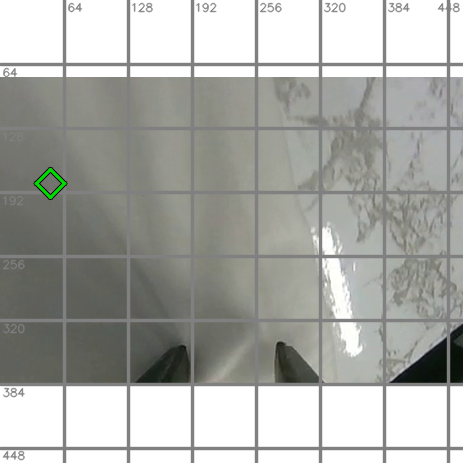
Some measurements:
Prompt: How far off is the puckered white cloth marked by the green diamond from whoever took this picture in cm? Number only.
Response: 11.2

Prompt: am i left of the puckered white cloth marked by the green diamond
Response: Nope

